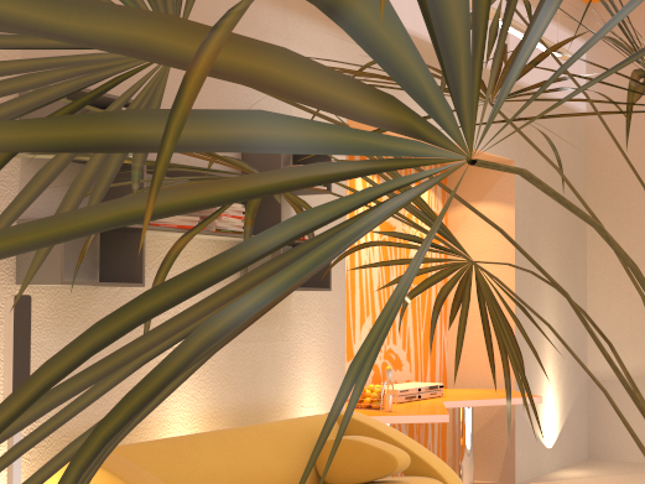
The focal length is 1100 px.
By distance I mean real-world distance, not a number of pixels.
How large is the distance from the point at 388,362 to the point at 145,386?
766cm

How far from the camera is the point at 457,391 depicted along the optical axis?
27.8ft

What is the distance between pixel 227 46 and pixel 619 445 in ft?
33.3

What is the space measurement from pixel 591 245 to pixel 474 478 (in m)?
2.68

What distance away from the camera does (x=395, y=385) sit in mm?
7783

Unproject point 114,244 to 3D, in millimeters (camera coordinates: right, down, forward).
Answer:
(-901, 11, 4768)

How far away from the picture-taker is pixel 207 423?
542 cm

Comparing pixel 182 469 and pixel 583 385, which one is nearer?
pixel 182 469

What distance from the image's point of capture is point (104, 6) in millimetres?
408

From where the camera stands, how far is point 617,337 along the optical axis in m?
10.1

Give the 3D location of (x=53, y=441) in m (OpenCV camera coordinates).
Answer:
(-1.11, 0.83, 4.56)

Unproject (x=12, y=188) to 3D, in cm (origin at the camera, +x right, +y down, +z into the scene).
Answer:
(-124, -21, 441)

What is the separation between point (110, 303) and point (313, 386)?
1.74 meters

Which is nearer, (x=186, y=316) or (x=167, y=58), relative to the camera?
(x=167, y=58)

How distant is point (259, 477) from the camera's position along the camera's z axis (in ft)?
16.7

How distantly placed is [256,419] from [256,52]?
5.36 m

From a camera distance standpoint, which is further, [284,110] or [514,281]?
[514,281]

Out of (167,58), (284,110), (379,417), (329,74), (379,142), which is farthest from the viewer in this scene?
(379,417)

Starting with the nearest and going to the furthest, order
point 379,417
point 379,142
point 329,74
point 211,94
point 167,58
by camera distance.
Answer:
point 167,58
point 329,74
point 379,142
point 211,94
point 379,417

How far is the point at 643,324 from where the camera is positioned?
1002 centimetres

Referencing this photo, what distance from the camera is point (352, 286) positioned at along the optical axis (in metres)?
7.82

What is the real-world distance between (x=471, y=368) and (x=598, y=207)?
92.0 inches

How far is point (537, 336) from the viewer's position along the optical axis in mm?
9220
